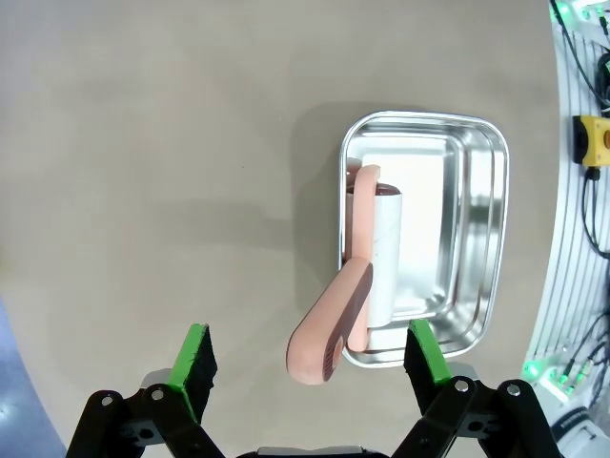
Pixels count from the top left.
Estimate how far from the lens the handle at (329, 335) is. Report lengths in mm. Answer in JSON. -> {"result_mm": 143}
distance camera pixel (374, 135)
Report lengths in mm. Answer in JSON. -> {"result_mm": 253}
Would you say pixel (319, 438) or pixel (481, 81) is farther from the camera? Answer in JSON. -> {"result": "pixel (319, 438)"}
